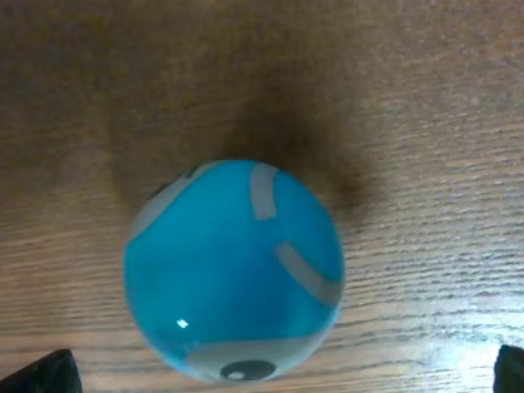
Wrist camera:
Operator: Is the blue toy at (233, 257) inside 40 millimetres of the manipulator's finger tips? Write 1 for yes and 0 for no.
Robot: 1
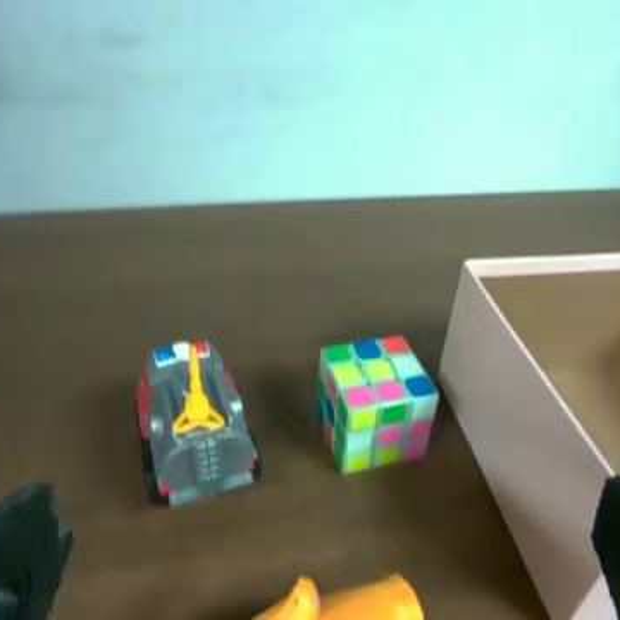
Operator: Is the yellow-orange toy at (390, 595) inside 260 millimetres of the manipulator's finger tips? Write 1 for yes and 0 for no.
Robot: 1
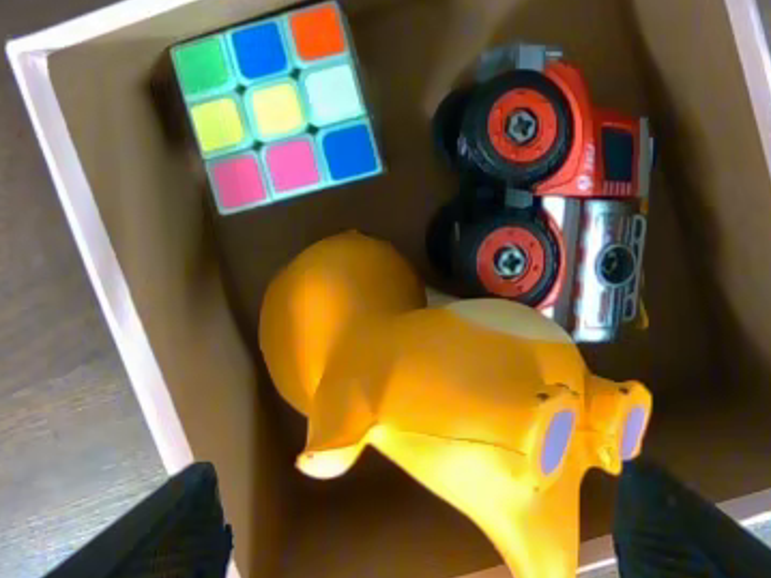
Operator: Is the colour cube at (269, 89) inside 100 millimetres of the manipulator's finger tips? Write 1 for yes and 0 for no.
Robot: 0
